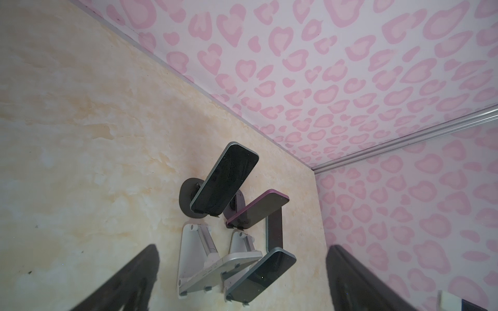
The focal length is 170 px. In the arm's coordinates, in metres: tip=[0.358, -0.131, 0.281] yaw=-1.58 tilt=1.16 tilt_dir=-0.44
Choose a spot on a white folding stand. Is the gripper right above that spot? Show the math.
White folding stand: pixel (196, 245)
Going straight down, the gripper lands at: (115, 261)
Error right in the picture ~ 0.132 m
Error up in the picture ~ 0.025 m
Picture right, in the arm's axes = (cos(yaw), sin(yaw)) = (cos(-1.58), sin(-1.58)) = (-0.009, -1.000)
Picture up, in the arm's axes = (-sin(yaw), cos(yaw)) = (1.000, -0.009)
Move = error right * picture right + error up * picture up = 0.132 * (-0.009, -1.000) + 0.025 * (1.000, -0.009) = (0.024, -0.132) m
Target = tip + move = (0.358, -0.131) + (0.024, -0.132) = (0.382, -0.263) m
Length of the move = sqrt(0.024**2 + (-0.132)**2) = 0.134 m
Lined up (within 0.02 m)? 0.134 >= 0.02, so no
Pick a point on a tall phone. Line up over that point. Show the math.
Tall phone: pixel (272, 200)
Going straight down, the gripper lands at: (115, 261)
Error right in the picture ~ 0.224 m
Error up in the picture ~ 0.102 m
Picture right, in the arm's axes = (cos(yaw), sin(yaw)) = (cos(-1.58), sin(-1.58)) = (-0.009, -1.000)
Picture up, in the arm's axes = (-sin(yaw), cos(yaw)) = (1.000, -0.009)
Move = error right * picture right + error up * picture up = 0.224 * (-0.009, -1.000) + 0.102 * (1.000, -0.009) = (0.100, -0.225) m
Target = tip + move = (0.358, -0.131) + (0.100, -0.225) = (0.458, -0.356) m
Length of the move = sqrt(0.100**2 + (-0.225)**2) = 0.246 m
Already lined up (within 0.02 m)? 0.246 >= 0.02, so no
